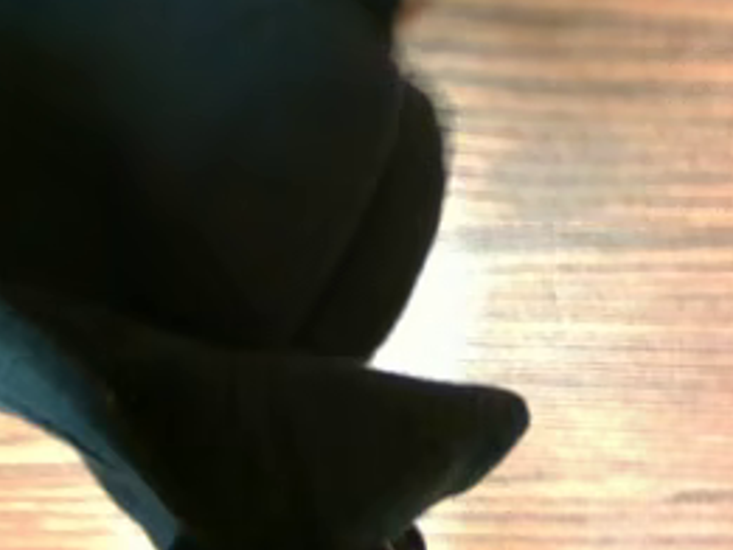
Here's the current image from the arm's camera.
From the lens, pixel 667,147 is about 0.242 m away.
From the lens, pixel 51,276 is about 0.275 m away.
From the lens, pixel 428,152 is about 0.250 m away.
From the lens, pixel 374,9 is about 0.232 m away.
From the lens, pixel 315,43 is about 0.236 m away.
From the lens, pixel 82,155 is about 0.259 m away.
